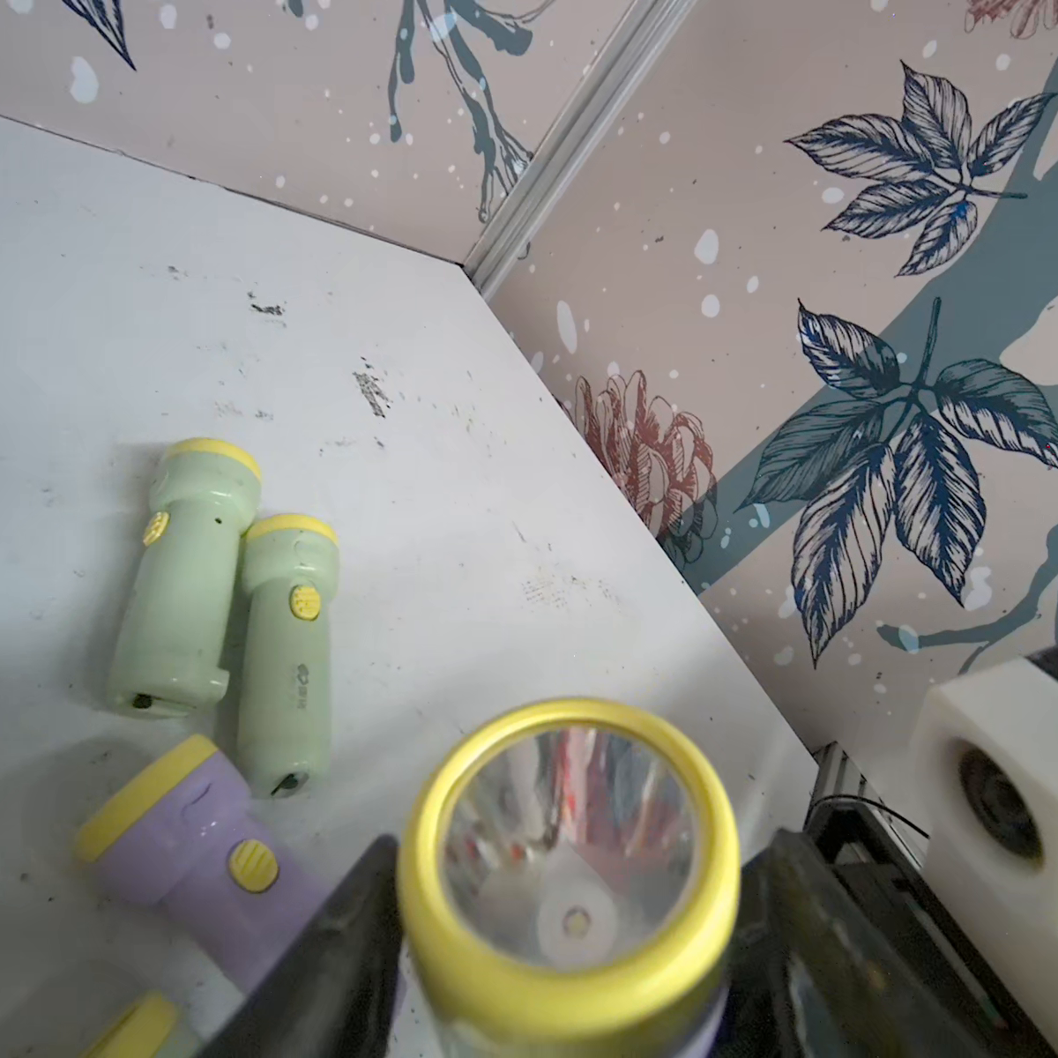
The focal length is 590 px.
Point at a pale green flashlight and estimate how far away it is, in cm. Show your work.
Pixel: (205, 494)
Opposite edges: (162, 715), (209, 438)
Size in pixels = sqrt((209 - 162)^2 + (715 - 438)^2) = 281 px
Physical size: about 12.2 cm
Depth = focal length * physical size / size in pixels = 590 * 12.2 / 281 = 25.6 cm
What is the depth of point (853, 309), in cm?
61.4
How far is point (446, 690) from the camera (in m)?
0.356
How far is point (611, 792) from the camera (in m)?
0.086
